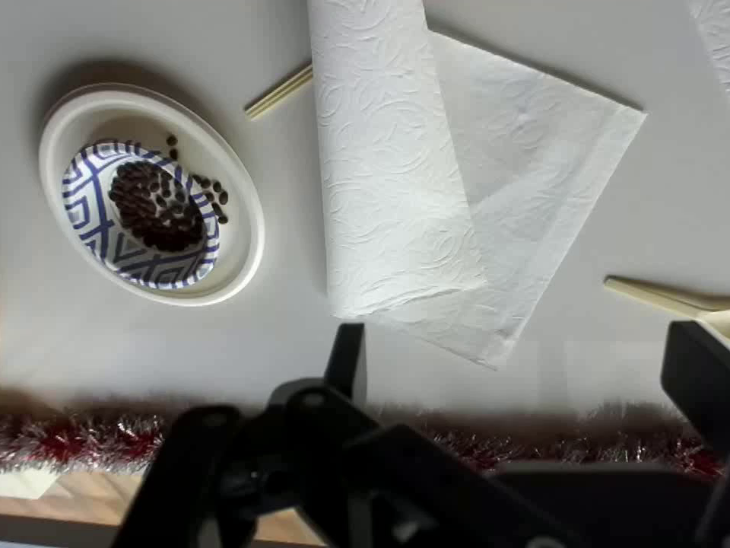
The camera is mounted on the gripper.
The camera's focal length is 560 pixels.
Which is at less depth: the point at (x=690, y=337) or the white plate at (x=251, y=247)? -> the point at (x=690, y=337)
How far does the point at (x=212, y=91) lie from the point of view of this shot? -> 48 cm
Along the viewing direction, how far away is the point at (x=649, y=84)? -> 39 cm
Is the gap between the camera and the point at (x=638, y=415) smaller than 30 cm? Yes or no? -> no
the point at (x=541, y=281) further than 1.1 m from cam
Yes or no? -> no
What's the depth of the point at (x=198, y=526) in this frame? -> 8 cm
